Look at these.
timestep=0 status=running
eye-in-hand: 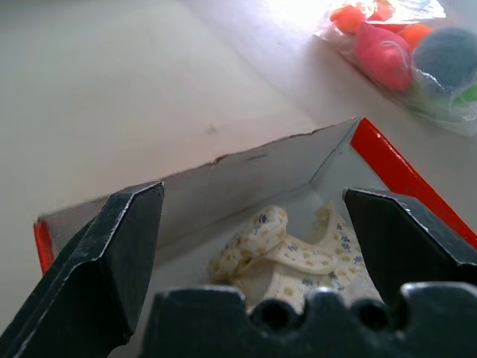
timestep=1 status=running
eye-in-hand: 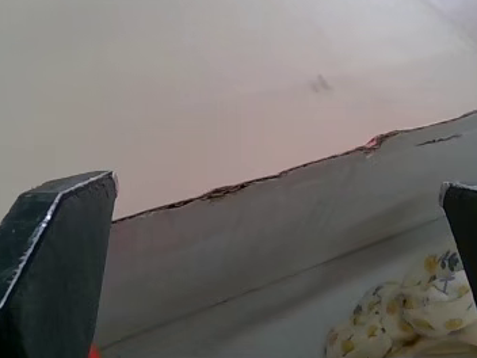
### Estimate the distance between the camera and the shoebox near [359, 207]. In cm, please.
14.5

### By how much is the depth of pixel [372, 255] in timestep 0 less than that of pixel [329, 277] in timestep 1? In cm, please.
9.4

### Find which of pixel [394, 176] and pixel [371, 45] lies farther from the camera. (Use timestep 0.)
pixel [371, 45]

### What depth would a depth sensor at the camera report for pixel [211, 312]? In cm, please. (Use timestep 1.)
16.8

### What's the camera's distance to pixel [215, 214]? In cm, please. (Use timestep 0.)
18.5

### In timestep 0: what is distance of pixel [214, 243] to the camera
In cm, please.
18.3

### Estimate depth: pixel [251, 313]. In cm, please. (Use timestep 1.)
16.9

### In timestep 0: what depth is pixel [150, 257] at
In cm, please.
8.4

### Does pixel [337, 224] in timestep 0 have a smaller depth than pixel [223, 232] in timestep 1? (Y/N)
N

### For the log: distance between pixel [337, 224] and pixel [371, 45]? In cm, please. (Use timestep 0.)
22.9

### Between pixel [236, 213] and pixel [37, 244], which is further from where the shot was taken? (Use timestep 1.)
pixel [236, 213]

